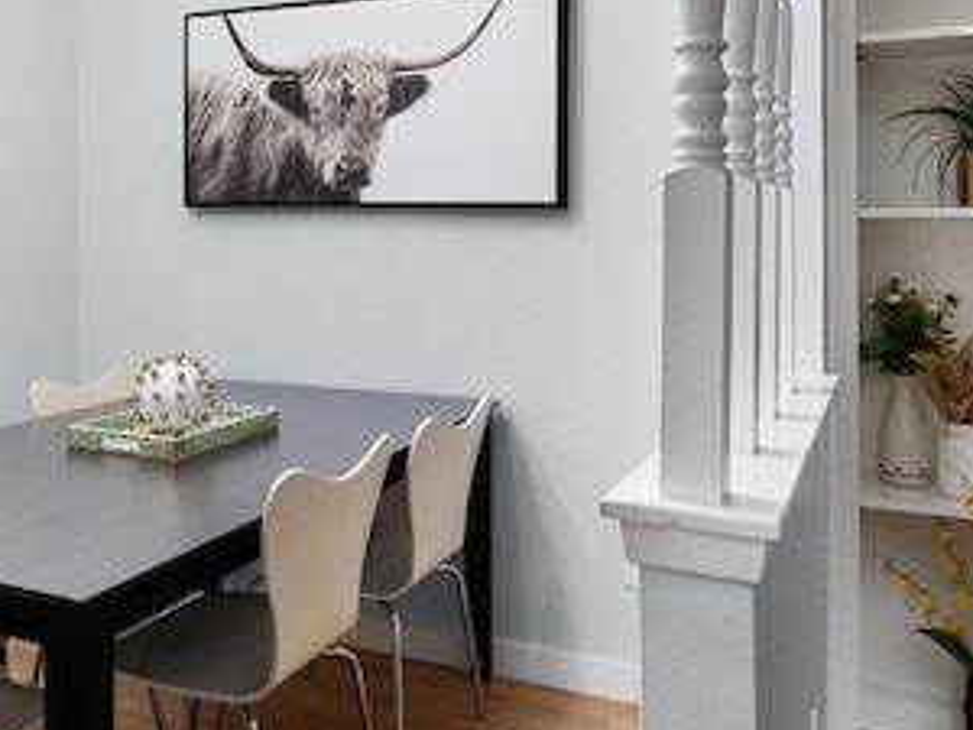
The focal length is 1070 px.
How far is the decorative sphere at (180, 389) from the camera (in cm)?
222.7
